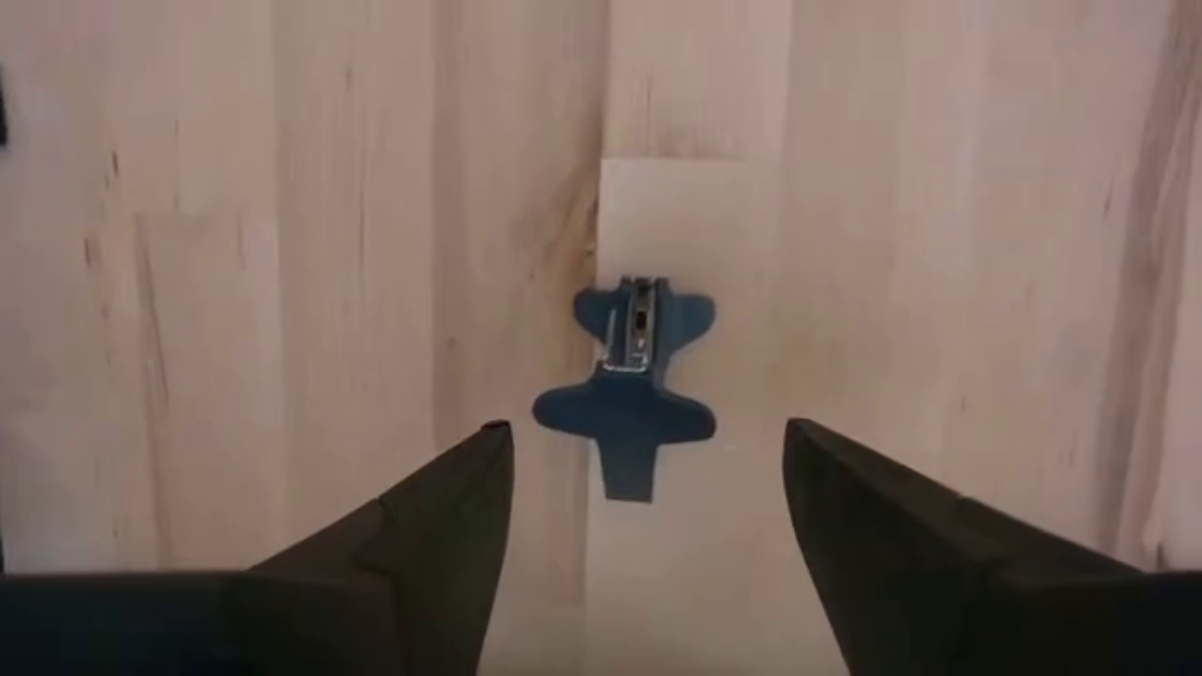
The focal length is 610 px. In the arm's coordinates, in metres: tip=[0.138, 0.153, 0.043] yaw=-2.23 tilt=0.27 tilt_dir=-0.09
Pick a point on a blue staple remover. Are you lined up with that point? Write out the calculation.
Blue staple remover: at (628, 382)
Spot straight below the gripper: (658, 427)
Error right in the image ≈ -0.006 m
Error up in the image ≈ 0.009 m
Image right, in the arm's axes = (cos(yaw), sin(yaw)) = (cos(-2.23), sin(-2.23)) = (-0.612, -0.790)
Image up, in the arm's axes = (-sin(yaw), cos(yaw)) = (0.790, -0.612)
Move = error right · image right + error up · image up = -0.006 · (-0.612, -0.790) + 0.009 · (0.790, -0.612) = (0.011, -0.001) m
New position = tip + move = (0.138, 0.153) + (0.011, -0.001) = (0.149, 0.152) m
Distance to move = √(0.011² + (-0.001)²) = 0.011 m
Lined up (within 0.02 m)? 0.011 < 0.02, so yes
